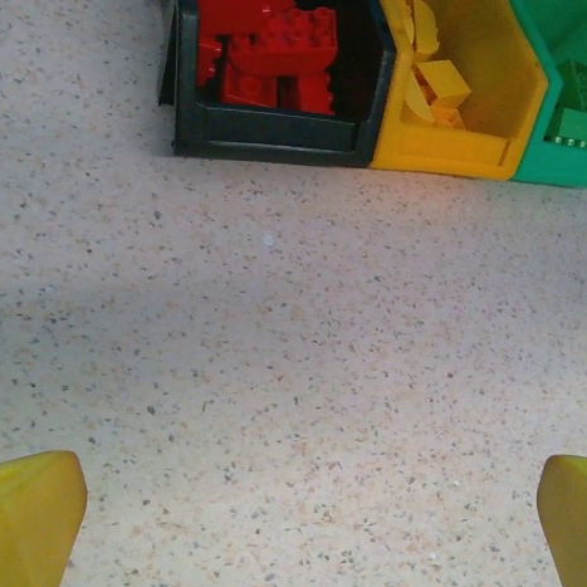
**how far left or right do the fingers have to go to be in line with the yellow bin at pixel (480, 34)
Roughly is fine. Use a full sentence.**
In the left-right direction, the yellow bin at pixel (480, 34) is displaced from the claw by 0.13 m right.

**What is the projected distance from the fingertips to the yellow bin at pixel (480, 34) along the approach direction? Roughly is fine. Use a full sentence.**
Moving straight along its axis, the tool tip reaches the level of the yellow bin at pixel (480, 34) after 0.35 m.

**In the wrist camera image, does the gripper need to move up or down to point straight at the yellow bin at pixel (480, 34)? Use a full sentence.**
Aiming the end effector at the yellow bin at pixel (480, 34) requires, in the camera image, a move up.

